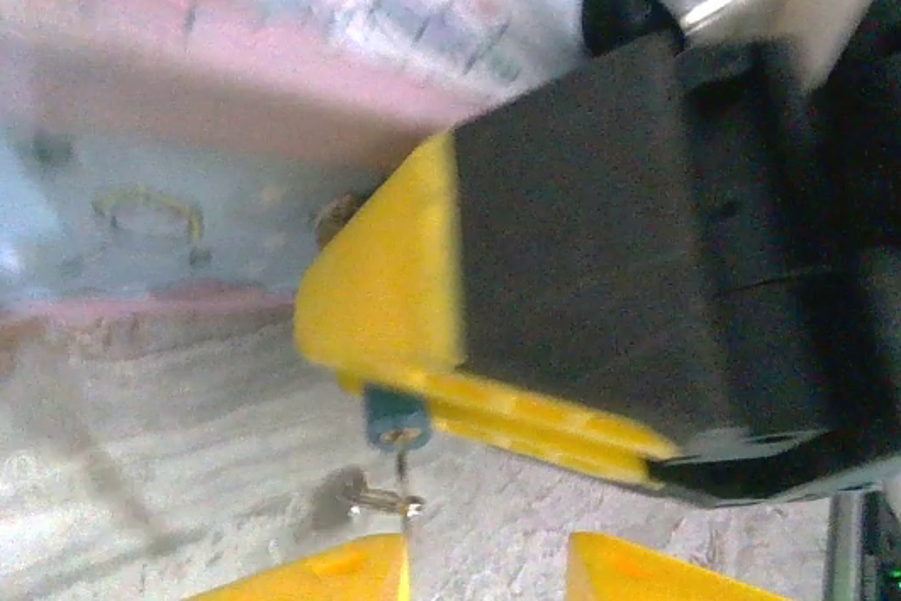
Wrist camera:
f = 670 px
- Robot, how far are your fingertips from the padlock at (x=397, y=418)? In inches, please. Number only.
= 1
- From the tips of the fingers, how far forward along the approach axis is the small silver key at (x=380, y=499)? In inches, please. Number only.
= 2
